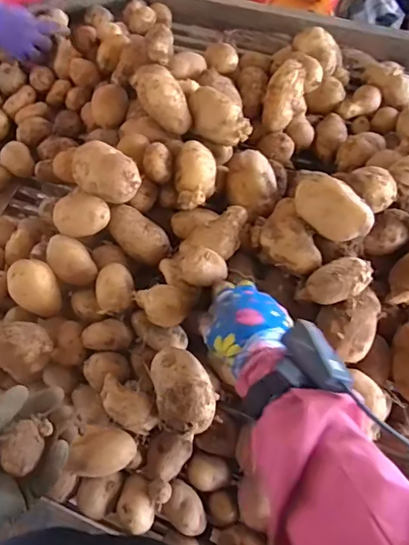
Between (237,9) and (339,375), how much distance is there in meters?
0.865

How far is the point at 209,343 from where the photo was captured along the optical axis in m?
0.538

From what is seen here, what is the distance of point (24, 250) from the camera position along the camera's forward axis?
68.6cm

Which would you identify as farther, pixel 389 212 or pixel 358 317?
pixel 389 212

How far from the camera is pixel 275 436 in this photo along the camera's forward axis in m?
0.406

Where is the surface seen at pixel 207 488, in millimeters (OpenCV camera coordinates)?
(1, 265, 579)

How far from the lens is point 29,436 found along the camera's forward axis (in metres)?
0.411

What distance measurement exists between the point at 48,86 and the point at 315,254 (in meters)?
0.614

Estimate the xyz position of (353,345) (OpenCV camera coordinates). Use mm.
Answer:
(172, 86, 583)

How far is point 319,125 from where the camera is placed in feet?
2.822

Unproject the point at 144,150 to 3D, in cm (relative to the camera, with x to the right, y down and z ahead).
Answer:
(-9.5, -18.7, 69.6)

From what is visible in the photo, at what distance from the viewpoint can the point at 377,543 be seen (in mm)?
331

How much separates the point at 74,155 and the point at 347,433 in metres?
0.513

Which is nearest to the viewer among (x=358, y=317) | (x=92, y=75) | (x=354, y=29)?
(x=358, y=317)

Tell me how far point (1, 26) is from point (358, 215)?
738mm

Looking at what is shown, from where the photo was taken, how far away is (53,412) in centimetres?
44.4

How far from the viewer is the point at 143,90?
70.8cm

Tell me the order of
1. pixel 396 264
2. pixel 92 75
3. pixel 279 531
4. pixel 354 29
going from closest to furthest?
pixel 279 531
pixel 396 264
pixel 92 75
pixel 354 29

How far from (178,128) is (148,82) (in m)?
0.082

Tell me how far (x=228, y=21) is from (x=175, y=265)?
0.661m

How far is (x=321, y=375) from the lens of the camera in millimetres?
426

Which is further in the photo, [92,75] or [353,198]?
[92,75]

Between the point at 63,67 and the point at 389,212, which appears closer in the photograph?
the point at 389,212
